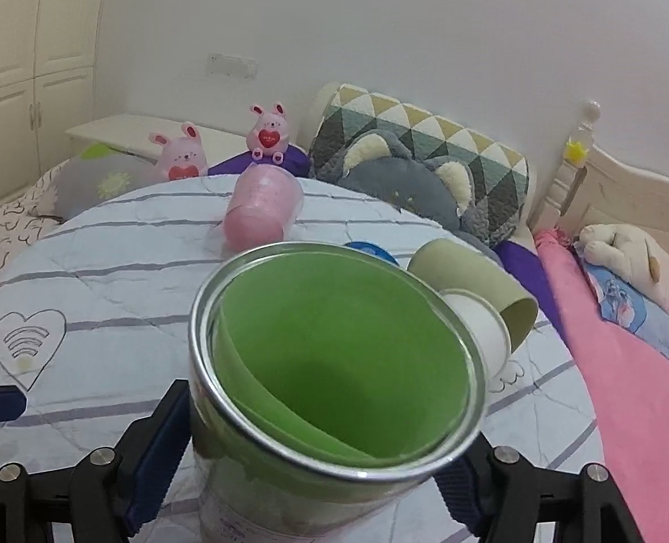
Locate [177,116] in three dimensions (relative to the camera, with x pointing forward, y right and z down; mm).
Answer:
(1391, -701, -730)

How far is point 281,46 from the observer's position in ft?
3.617

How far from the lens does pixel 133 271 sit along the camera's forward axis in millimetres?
243

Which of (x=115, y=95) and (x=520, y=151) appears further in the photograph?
(x=115, y=95)

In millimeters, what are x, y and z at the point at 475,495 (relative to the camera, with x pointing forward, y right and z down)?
(63, 34, 50)

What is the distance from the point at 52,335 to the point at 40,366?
0.084ft

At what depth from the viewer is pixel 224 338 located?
0.066 m

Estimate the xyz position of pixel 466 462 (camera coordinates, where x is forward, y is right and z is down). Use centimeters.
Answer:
(7.2, 3.3, 4.5)

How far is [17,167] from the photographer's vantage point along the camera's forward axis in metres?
1.158

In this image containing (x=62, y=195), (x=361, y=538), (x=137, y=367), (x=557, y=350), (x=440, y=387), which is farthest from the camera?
(x=62, y=195)

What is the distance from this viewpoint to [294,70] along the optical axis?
3.747ft

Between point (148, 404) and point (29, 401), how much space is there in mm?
77

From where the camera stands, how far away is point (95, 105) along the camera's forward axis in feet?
4.832

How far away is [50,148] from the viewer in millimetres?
1324

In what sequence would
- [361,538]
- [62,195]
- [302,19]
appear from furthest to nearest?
[302,19], [62,195], [361,538]

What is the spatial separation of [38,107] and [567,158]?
2265mm

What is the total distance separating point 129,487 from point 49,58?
1.997 m

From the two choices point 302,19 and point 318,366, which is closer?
point 318,366

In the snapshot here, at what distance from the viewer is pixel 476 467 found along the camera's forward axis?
2.72 inches

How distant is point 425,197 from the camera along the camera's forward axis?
0.873 metres

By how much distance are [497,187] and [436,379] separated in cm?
101.1

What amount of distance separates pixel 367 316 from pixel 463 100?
3.828 feet

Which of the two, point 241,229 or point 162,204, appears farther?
point 162,204
